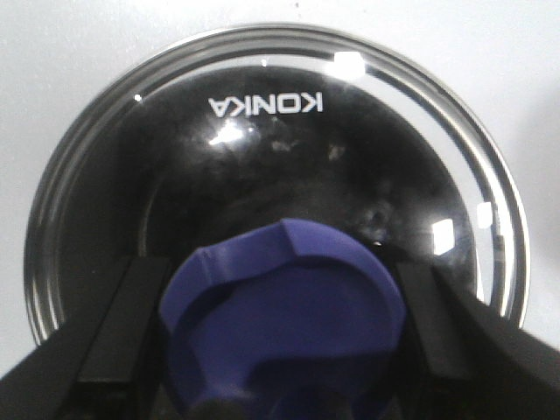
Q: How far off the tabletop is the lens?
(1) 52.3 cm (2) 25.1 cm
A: 2
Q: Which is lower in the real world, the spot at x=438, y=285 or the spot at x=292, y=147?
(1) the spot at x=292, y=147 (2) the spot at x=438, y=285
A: 1
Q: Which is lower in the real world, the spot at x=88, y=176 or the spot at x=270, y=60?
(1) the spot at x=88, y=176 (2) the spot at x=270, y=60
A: 2
